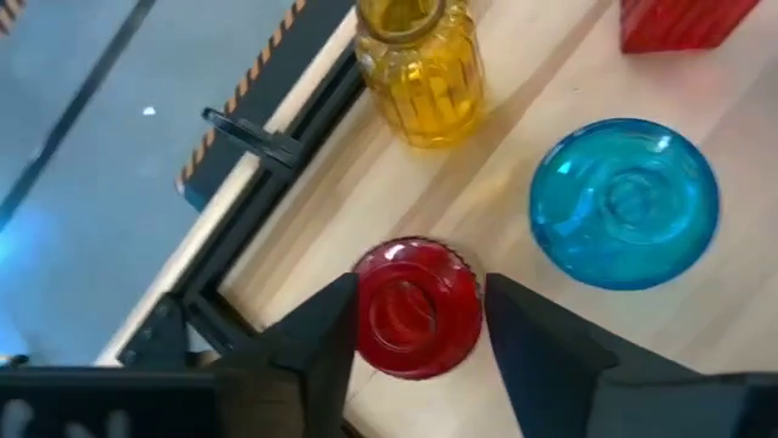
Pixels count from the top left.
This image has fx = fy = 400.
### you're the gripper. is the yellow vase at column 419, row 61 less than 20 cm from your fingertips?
Yep

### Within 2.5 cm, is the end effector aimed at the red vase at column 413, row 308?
Yep

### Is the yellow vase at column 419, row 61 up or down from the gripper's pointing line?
Up

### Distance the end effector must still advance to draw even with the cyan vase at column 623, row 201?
About 4.1 cm

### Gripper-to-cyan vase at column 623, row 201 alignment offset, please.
7.5 cm right, 1.4 cm up

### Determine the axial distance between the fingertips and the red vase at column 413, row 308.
About 1.2 cm

